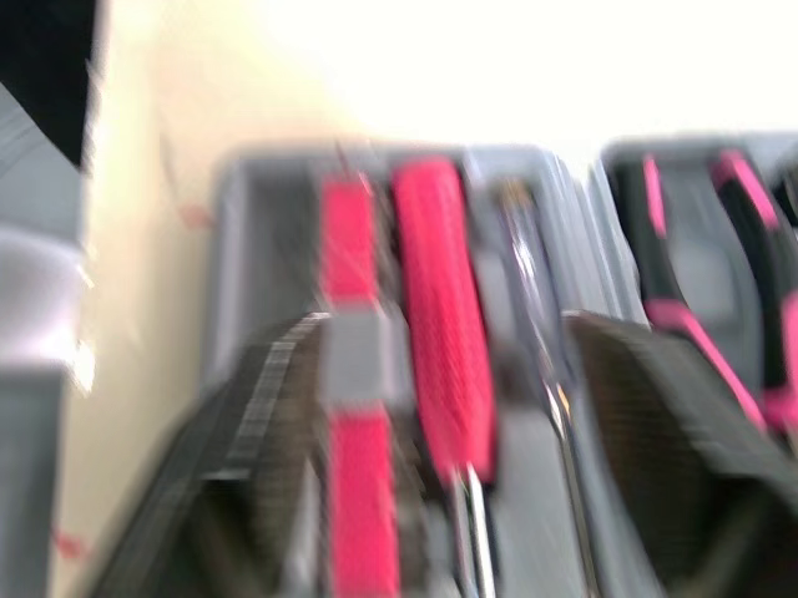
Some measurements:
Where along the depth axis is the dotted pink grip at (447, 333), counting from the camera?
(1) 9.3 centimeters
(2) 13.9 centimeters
2

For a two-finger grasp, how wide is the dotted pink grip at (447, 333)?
2.1 centimeters.

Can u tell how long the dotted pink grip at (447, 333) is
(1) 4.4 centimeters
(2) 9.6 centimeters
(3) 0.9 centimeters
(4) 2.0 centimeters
2

